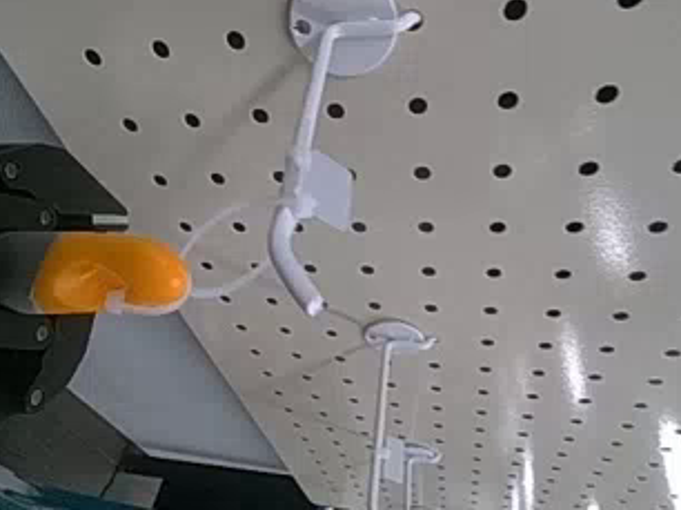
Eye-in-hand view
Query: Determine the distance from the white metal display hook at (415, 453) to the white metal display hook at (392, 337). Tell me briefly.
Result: Estimated: 17.0 cm.
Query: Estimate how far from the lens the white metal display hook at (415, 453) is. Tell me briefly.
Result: Around 38.7 cm.
